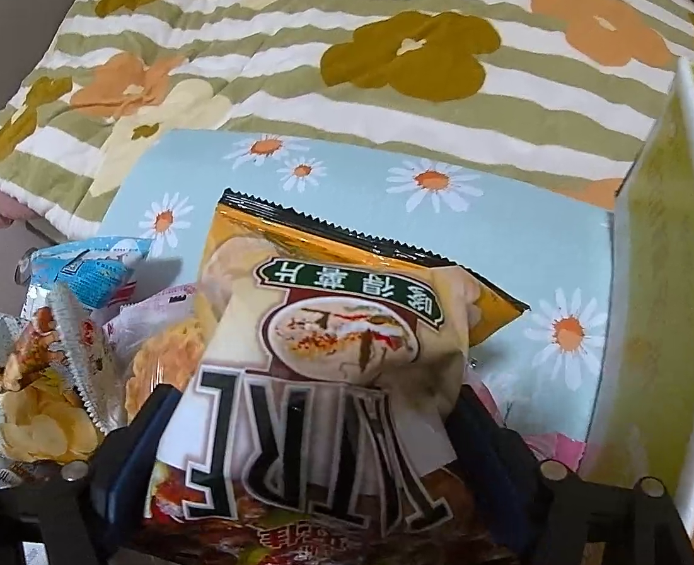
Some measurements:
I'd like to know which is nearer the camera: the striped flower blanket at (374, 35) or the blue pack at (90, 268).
the blue pack
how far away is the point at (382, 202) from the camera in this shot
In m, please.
0.241 m
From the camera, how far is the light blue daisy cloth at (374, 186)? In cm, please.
24.8 cm
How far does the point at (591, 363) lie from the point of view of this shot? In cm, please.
18.0 cm
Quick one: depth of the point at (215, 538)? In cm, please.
6.9 cm
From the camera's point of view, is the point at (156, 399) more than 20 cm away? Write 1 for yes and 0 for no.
0
